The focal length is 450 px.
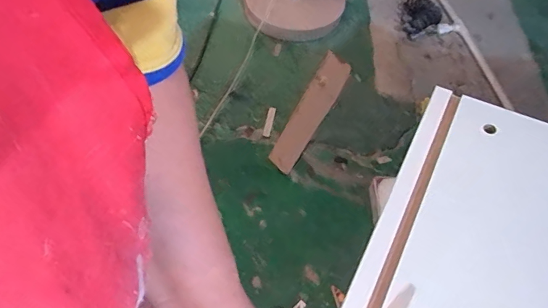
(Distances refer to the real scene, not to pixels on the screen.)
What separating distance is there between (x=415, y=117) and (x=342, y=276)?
603mm

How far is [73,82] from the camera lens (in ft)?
0.515

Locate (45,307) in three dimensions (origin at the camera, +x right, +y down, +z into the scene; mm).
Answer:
(-73, 49, 145)

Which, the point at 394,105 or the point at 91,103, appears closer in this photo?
the point at 91,103

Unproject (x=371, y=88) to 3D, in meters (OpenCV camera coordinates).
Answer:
(0.324, -0.217, 1.502)

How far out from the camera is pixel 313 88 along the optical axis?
1563 mm

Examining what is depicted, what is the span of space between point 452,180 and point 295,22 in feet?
4.270

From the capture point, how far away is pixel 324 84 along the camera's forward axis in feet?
5.106

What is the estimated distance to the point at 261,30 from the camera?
1676mm

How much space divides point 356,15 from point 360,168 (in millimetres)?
668

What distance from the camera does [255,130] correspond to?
1.443 metres

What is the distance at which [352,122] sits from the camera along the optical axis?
147.5 cm

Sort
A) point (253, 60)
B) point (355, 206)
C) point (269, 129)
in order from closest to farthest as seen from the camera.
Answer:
point (355, 206) → point (269, 129) → point (253, 60)

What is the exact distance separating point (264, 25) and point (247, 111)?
0.394m

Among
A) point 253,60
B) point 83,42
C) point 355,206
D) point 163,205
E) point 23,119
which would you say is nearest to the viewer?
point 23,119

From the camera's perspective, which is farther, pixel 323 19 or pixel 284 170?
pixel 323 19

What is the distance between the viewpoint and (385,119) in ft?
4.721

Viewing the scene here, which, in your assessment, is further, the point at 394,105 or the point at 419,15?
the point at 419,15

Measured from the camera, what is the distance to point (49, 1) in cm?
14.4

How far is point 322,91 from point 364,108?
16.2 cm

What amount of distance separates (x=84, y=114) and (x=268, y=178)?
1.171 metres

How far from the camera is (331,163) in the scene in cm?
140.6

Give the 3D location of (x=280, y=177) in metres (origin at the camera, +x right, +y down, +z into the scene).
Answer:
(0.019, 0.069, 1.345)
